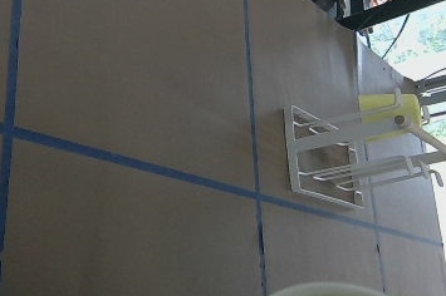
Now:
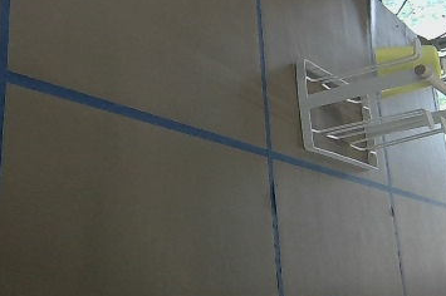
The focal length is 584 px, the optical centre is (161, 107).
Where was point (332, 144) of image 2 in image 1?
[319, 186]
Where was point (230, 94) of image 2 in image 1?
[220, 141]
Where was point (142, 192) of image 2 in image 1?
[136, 237]
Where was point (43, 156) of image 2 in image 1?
[45, 205]
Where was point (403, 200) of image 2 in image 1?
[389, 237]
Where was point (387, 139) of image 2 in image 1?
[373, 181]
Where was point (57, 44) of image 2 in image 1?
[59, 100]
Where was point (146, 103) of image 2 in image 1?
[141, 152]
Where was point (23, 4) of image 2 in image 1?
[29, 64]
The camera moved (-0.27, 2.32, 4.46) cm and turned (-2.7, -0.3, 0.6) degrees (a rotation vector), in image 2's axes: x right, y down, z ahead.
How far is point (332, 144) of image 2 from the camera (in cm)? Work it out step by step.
Same point in image 1: (319, 186)
Lens distortion: small
Without the rotation = (319, 186) rotated by (2.7, 0.3, -0.6) degrees = (322, 157)
Shift in y = 157 - 144 = 13 px
Pixels from centre = 157 - 107 = 50 px
Depth = (focal length * move down - pixels from centre * move ahead) / shift = (584 * 2.32 - 50 * 4.46) / 13 = (1354.88 - 223) / 13 = 1131.88 / 13 = 87.1 cm
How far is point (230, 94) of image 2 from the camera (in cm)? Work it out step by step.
Same point in image 1: (220, 141)
Lens distortion: small
Without the rotation = (220, 141) rotated by (2.7, 0.3, -0.6) degrees = (223, 113)
Shift in y = 113 - 94 = 19 px
Pixels from centre = 113 - 107 = 6 px
Depth = (focal length * move down - pixels from centre * move ahead) / shift = (584 * 2.32 - 6 * 4.46) / 19 = (1354.88 - 26.76) / 19 = 1328.12 / 19 = 69.9 cm
